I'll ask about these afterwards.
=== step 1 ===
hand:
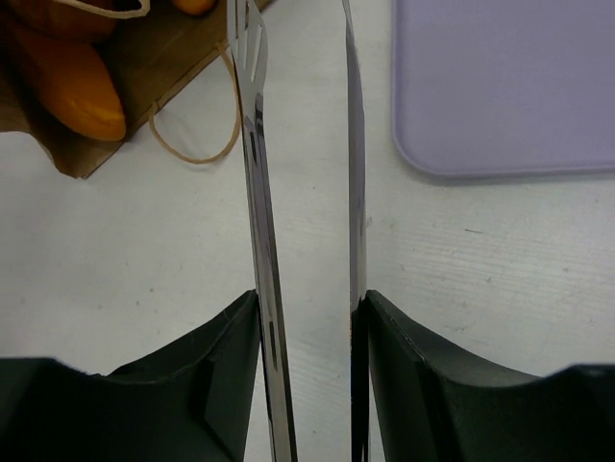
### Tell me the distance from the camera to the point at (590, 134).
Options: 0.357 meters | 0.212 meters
0.212 meters

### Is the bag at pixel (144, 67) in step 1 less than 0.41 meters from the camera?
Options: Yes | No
Yes

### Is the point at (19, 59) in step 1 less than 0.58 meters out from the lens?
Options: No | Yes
Yes

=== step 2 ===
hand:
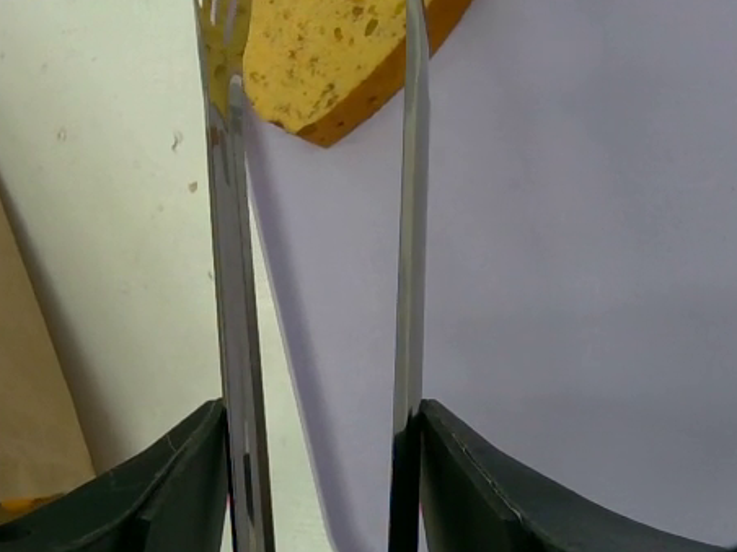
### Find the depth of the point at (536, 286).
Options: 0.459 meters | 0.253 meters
0.253 meters

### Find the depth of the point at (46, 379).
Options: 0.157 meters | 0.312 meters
0.312 meters

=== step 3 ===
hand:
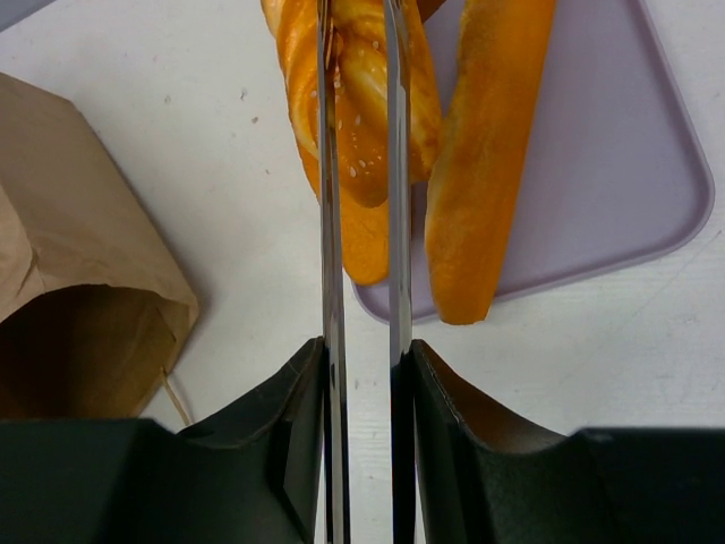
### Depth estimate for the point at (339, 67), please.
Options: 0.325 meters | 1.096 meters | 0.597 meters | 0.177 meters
0.177 meters

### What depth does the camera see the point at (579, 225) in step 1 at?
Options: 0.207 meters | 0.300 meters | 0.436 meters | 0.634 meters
0.207 meters

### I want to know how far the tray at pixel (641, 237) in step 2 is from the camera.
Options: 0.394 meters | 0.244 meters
0.244 meters

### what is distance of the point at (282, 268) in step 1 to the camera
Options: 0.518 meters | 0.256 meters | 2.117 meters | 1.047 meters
0.256 meters

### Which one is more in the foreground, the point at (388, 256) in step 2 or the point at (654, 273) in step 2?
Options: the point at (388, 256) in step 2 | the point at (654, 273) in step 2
the point at (654, 273) in step 2

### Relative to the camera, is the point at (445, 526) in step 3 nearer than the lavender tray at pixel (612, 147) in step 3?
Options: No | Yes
Yes

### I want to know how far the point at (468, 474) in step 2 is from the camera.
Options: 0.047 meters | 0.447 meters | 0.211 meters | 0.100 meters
0.100 meters

